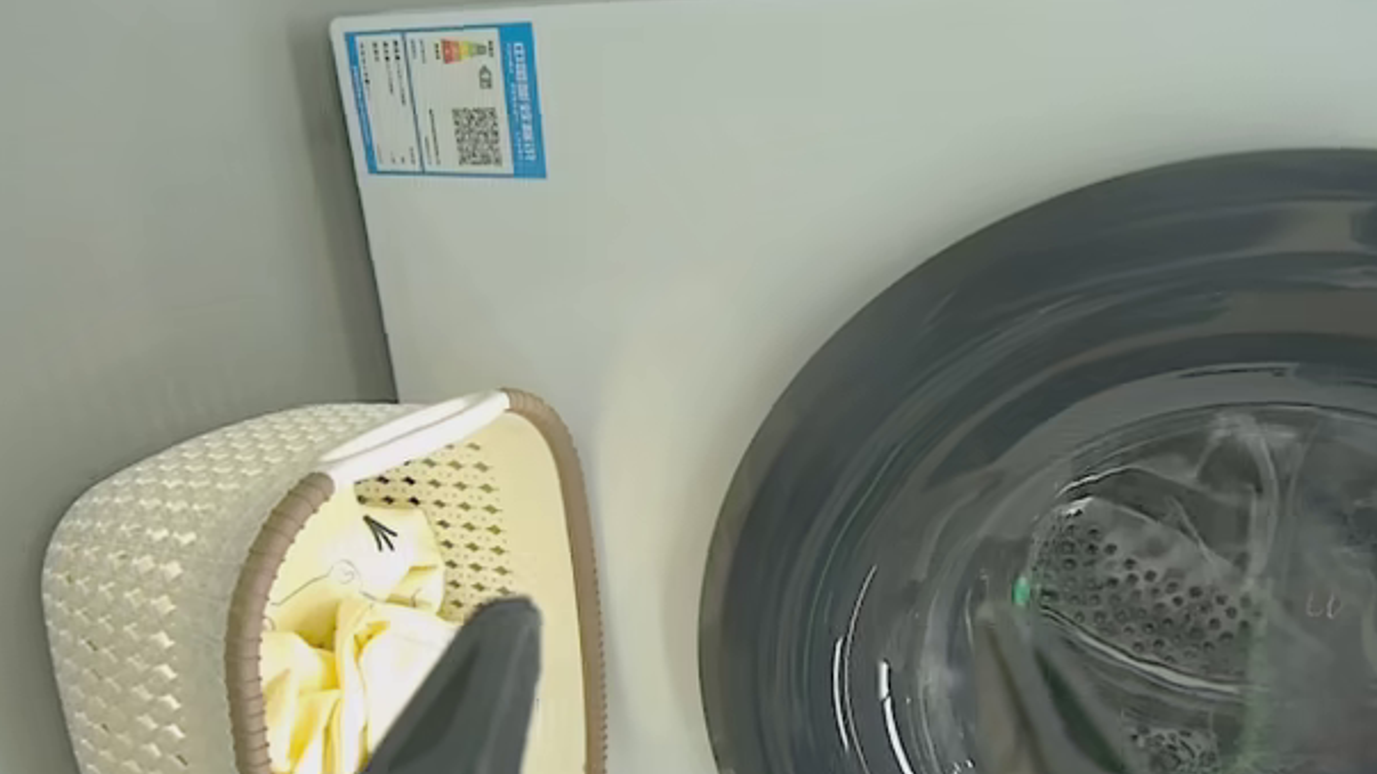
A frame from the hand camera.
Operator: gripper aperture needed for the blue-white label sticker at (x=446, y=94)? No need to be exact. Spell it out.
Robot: Seven centimetres
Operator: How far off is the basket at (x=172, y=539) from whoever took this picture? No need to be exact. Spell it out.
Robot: Forty-one centimetres
